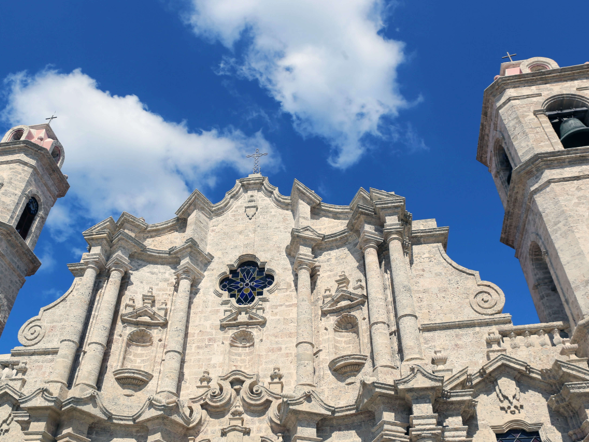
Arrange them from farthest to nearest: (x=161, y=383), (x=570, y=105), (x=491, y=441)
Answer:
(x=570, y=105)
(x=161, y=383)
(x=491, y=441)

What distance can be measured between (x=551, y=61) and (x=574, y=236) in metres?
8.98

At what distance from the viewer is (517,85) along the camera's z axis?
19473 mm

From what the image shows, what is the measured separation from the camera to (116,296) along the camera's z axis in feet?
55.9

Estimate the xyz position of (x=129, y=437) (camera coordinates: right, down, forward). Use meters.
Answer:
(-4.11, 5.39, 14.36)

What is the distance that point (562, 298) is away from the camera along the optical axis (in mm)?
14598

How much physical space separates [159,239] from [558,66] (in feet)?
49.8

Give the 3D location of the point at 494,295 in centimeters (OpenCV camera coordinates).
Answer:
(531, 198, 1545)

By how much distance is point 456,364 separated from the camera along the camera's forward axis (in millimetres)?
14127

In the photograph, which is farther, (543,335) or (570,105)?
(570,105)

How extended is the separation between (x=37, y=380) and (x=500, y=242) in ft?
48.6

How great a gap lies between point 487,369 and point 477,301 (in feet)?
8.39

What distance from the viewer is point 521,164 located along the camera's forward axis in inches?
654

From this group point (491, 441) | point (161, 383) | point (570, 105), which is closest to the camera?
point (491, 441)

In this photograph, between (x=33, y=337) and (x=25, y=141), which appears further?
(x=25, y=141)

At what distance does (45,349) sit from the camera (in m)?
16.1

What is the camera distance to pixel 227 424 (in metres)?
14.6

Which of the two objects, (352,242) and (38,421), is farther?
(352,242)

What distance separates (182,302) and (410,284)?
6592 mm

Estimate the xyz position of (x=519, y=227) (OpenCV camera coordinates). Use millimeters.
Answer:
(6920, 201, 17937)

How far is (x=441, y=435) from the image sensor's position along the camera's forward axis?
39.8ft

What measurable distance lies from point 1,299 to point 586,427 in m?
16.6

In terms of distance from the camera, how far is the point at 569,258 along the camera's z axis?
1418 centimetres
